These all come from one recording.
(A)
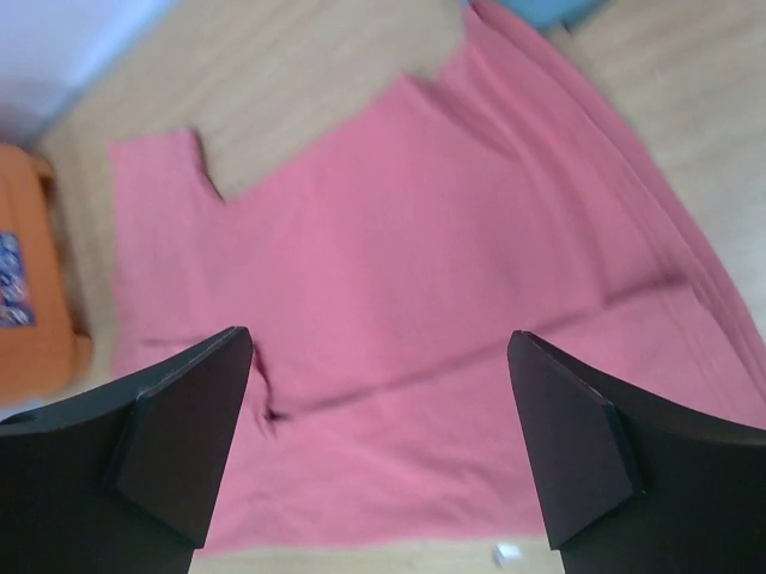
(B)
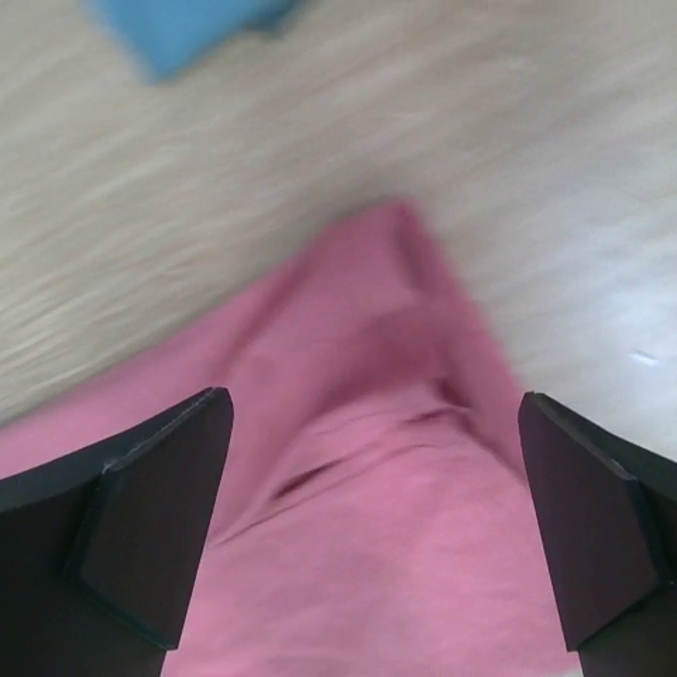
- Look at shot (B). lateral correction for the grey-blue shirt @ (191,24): Left 7.7 centimetres
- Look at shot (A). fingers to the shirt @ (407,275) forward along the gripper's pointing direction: 17.1 centimetres
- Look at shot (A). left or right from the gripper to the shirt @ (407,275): Right
